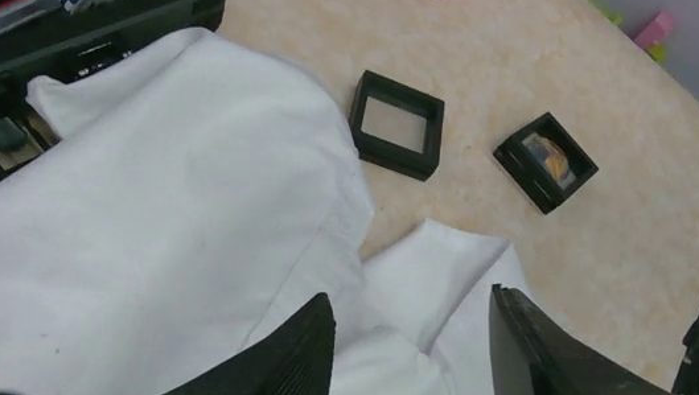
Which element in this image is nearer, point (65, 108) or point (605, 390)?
point (605, 390)

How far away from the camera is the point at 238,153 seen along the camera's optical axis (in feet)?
1.115

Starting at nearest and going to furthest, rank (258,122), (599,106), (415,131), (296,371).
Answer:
(296,371) < (258,122) < (415,131) < (599,106)

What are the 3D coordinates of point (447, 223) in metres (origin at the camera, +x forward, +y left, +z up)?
(0.425, -0.074, -0.020)

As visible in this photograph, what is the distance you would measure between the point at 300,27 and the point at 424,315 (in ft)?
0.831

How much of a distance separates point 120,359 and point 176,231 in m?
0.071

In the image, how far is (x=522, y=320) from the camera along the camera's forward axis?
116mm

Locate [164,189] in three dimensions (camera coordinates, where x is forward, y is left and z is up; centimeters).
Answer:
(32.1, 9.8, 0.4)

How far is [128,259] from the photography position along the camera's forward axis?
0.313 m

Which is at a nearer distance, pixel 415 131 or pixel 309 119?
pixel 309 119

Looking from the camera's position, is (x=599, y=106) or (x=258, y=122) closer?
(x=258, y=122)

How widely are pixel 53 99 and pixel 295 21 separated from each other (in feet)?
0.689

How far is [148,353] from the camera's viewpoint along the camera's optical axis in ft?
0.995

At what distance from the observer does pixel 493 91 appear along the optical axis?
51.4 cm

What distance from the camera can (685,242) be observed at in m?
0.501

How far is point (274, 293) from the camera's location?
12.14 inches

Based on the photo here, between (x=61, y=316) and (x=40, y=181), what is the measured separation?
0.220 feet

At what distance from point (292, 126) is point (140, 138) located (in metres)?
0.085

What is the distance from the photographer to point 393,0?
1.745 feet

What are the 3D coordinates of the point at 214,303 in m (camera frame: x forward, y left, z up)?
(0.316, 0.072, -0.057)

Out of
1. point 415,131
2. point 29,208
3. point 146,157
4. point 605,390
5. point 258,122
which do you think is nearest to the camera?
point 605,390

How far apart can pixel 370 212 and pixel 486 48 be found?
26.5cm

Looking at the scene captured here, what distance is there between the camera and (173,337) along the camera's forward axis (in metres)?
0.310
